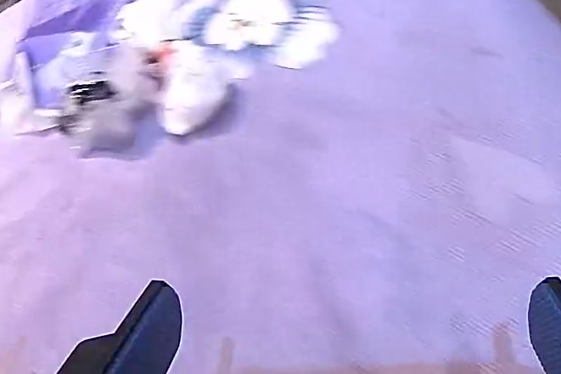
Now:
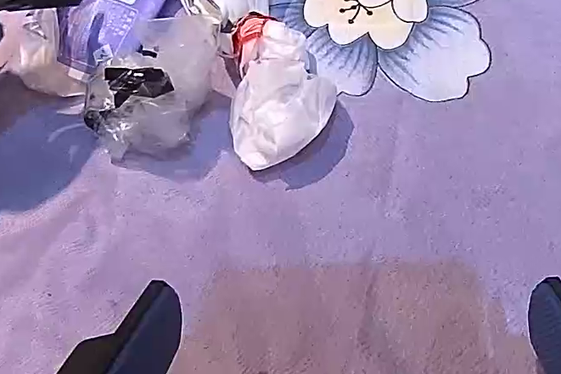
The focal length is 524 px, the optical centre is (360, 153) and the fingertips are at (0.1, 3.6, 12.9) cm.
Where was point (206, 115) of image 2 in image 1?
[144, 117]
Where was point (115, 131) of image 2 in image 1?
[81, 130]
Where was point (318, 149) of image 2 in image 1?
[223, 114]
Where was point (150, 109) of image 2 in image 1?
[104, 107]
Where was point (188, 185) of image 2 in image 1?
[138, 162]
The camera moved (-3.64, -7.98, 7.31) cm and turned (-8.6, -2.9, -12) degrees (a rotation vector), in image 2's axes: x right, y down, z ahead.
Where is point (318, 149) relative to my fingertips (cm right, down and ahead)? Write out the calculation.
In image 1: (223, 114)
Lens distortion: small
With the camera's turn undone = (223, 114) rotated by (8.6, 2.9, 12) degrees = (267, 9)
Parallax in y = 9 − 149 = -140 px
Pixels from centre = 9 − 153 = -144 px
Depth = (focal length × move down − pixels from centre × move ahead) / parallax = (524 × (-7.98) − (-144) × 7.31) / (-140) = (-4181.52 − (-1052.64)) / (-140) = -3128.88 / (-140) = 22.3 cm
Right of the camera = (x − centre x) × depth / focal length = (318 − 360) × 22.3 / 524 = -1.8 cm
Down from the camera = (y − centre y) × depth / focal length = (149 − 153) × 22.3 / 524 = -0.2 cm
Offset = (right, down, depth) − fingertips = (-1.8, -0.2, 22.3) − (0.1, 3.6, 12.9) = (-1.9, -3.8, 9.4) cm
Would closing now pinch that exact spot? no
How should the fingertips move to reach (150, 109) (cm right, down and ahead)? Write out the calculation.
In image 1: (104, 107)
Lens distortion: too large to triangulate
Depth by eye ≈ 20.8 cm
Right of the camera ≈ -8.8 cm
Down from the camera ≈ -1.9 cm
Offset = (right, down, depth) − fingertips = (-8.8, -1.9, 20.8) − (0.1, 3.6, 12.9) = (-8.9, -5.5, 7.9) cm
Would closing now pinch that exact spot? no
